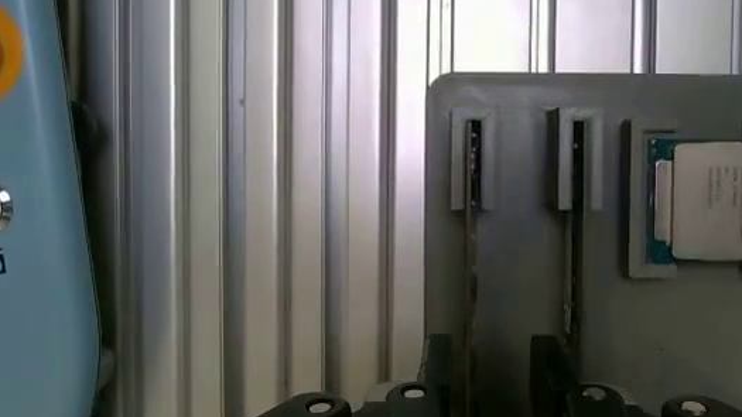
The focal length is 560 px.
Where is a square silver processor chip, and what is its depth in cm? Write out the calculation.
Pixel: (725, 181)
Edge pixels: (725, 142), (725, 260)
Size in the image = 260 − 142 = 118 px
Physical size ≈ 4.2 cm
Depth = focal length × physical size / size in the image = 560 × 4.2 / 118 = 19.9 cm
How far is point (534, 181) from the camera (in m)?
0.210
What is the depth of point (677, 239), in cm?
19.8
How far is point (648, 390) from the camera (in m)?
0.212
